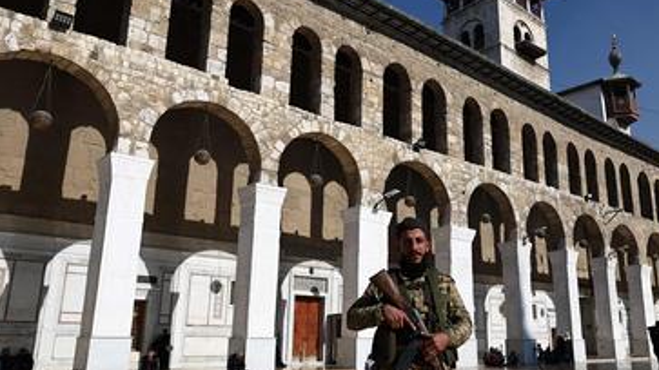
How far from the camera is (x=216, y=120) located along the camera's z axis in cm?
1716

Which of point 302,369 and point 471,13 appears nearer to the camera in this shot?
point 302,369

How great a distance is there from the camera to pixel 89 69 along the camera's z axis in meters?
12.4

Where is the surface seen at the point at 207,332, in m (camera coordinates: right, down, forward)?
(-2.91, 3.63, 16.61)

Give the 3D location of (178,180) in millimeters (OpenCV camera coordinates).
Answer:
(-3680, -155, 16572)

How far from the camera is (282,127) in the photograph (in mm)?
14739

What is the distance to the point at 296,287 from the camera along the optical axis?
60.4ft

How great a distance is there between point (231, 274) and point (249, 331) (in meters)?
3.62

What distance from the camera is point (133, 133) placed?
12.7m

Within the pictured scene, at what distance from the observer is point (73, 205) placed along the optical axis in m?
15.2

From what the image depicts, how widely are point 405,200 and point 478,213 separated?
4483 millimetres

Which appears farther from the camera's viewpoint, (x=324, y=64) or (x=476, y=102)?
(x=476, y=102)

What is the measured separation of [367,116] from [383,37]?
9.18 feet

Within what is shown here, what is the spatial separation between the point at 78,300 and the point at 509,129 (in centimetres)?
1348

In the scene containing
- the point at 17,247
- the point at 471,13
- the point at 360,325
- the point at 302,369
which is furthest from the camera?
the point at 471,13

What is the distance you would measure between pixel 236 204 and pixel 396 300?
47.1ft

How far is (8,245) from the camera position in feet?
47.3

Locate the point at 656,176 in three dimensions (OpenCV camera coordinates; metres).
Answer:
(15.45, -0.32, 27.77)

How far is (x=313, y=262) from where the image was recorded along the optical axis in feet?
61.6

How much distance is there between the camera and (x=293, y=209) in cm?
1843

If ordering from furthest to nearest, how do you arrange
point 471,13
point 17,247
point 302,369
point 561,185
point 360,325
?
point 471,13
point 561,185
point 302,369
point 17,247
point 360,325

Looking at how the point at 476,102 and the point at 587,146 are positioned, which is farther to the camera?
the point at 587,146

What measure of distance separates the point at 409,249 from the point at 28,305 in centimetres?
1303
